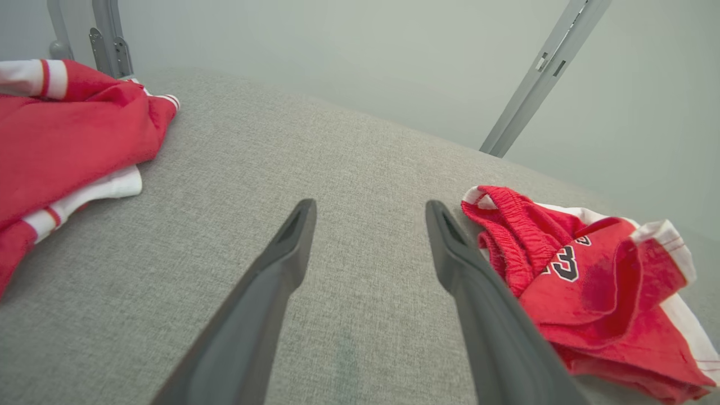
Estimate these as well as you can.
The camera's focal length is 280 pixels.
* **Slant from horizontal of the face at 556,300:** 9 degrees
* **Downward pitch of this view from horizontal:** 42 degrees
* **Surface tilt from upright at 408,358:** 90 degrees
